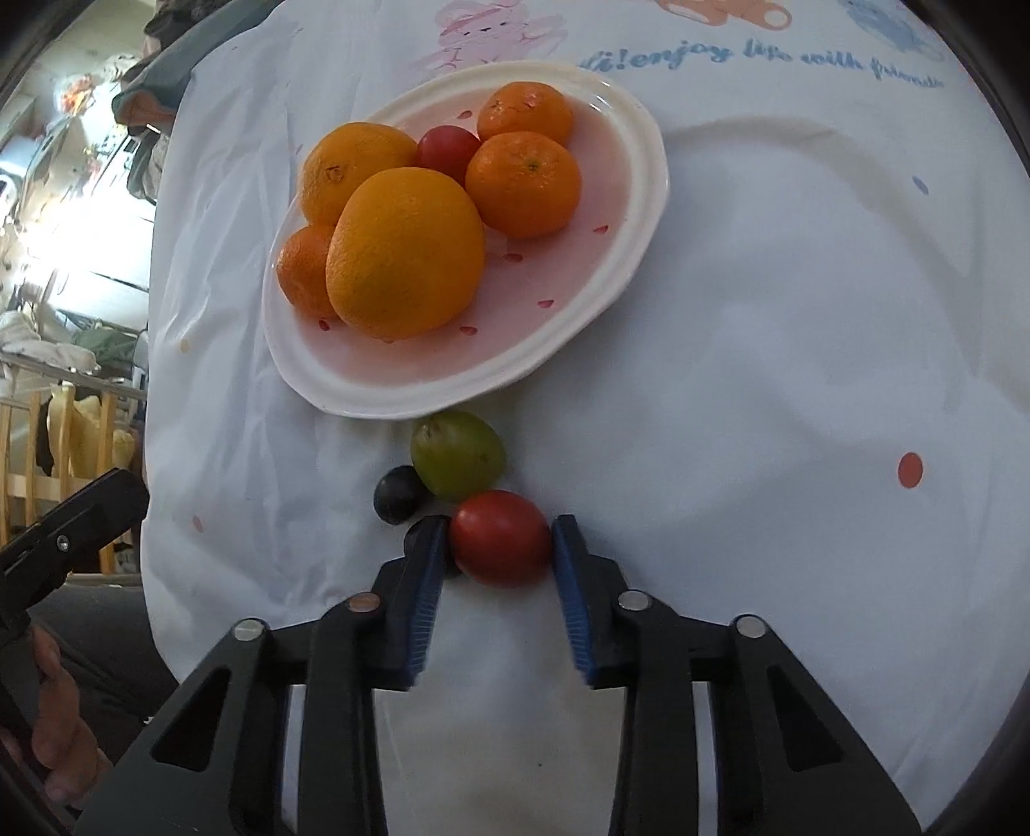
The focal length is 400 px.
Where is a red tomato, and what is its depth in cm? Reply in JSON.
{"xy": [499, 532], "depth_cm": 11.1}
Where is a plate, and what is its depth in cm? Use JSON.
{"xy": [545, 289], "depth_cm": 13.7}
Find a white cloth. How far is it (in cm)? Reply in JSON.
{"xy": [824, 312], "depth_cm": 9.1}
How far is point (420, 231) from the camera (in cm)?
11.0
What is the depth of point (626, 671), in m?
0.065
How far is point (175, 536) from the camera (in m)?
0.188
